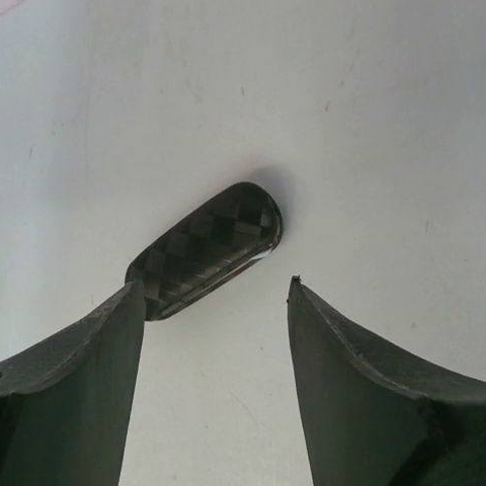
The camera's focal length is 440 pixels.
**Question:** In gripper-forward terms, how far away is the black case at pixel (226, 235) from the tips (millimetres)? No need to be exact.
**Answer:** 138 mm.

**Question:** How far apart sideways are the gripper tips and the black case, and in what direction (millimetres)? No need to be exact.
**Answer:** 7 mm right.

